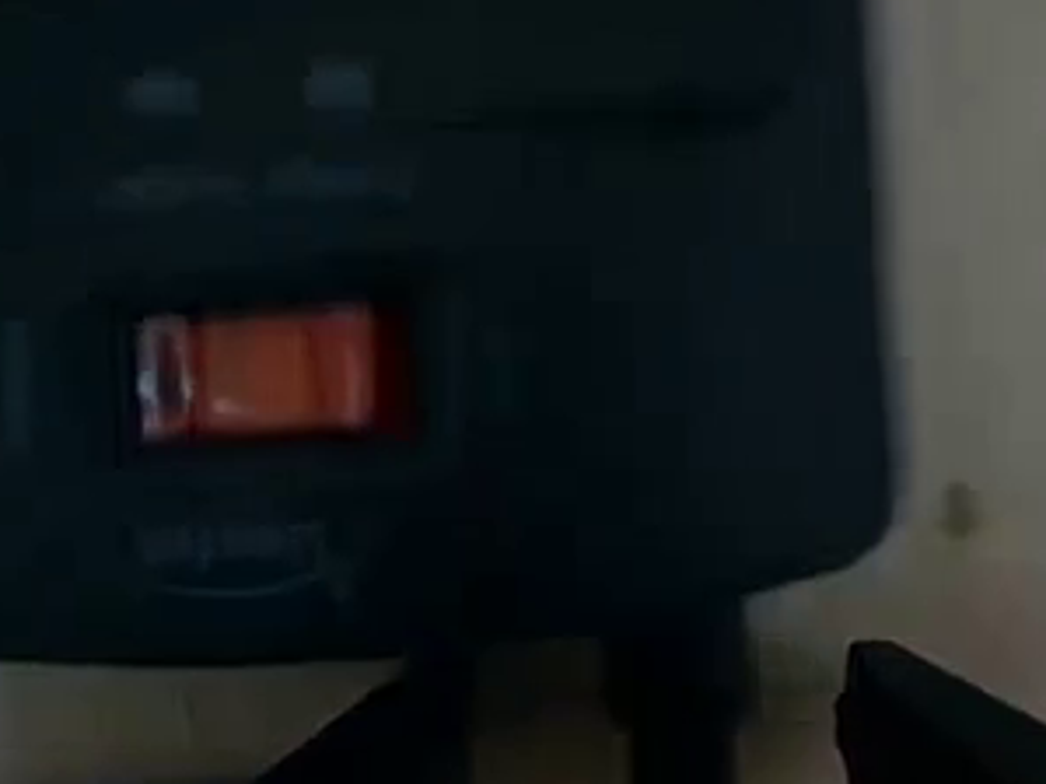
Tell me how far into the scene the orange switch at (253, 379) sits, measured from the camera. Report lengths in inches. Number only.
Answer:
3.4
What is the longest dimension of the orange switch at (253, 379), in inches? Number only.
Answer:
0.8
